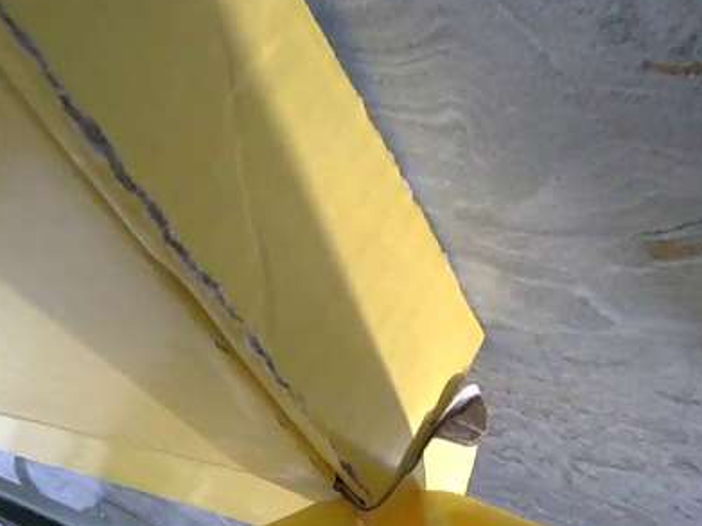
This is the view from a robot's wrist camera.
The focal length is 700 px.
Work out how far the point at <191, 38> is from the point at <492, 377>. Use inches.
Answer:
2.7 inches
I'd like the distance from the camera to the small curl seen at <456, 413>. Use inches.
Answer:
3.9 inches
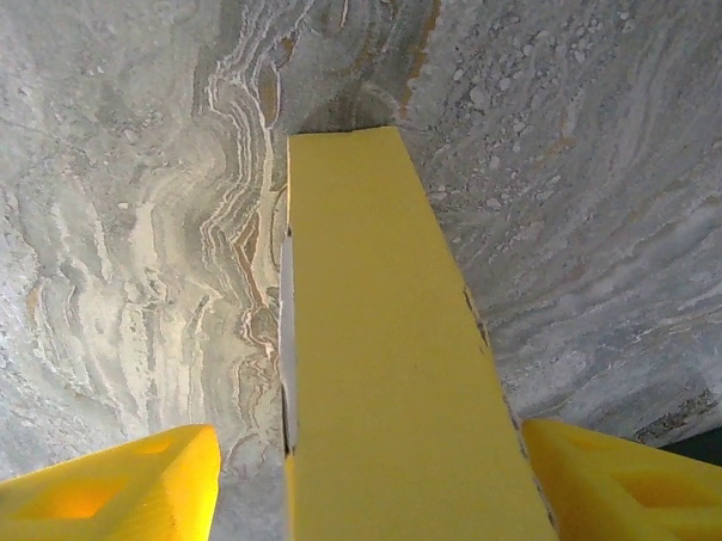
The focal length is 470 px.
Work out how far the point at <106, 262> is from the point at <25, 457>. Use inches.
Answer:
6.5 inches
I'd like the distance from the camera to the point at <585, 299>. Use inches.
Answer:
7.7 inches
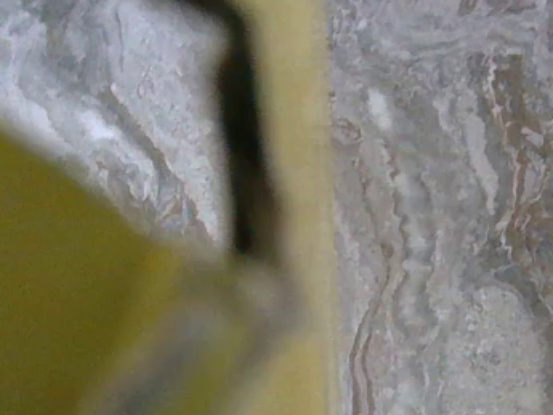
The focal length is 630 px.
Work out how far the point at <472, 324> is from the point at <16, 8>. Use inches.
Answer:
16.7 inches
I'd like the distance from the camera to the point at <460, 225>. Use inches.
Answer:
14.2 inches
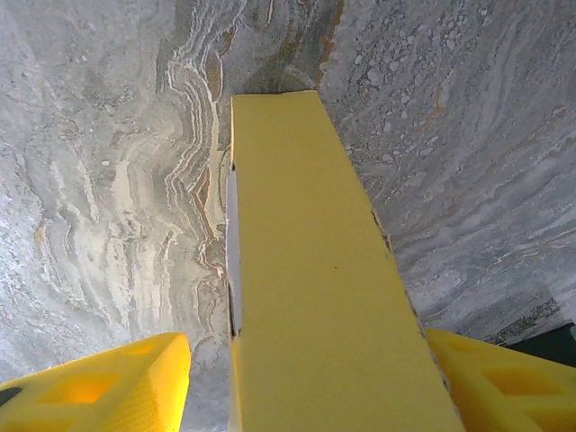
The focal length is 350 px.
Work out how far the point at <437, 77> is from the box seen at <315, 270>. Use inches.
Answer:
3.8 inches
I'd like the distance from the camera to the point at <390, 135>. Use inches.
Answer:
5.7 inches
